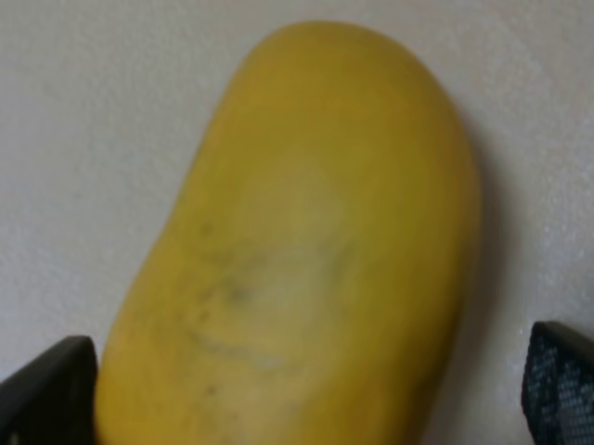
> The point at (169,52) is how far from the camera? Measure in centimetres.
13.5 centimetres
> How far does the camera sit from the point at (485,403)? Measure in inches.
5.1 inches
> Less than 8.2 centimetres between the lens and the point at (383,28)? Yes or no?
no
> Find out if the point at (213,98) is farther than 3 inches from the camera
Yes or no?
yes
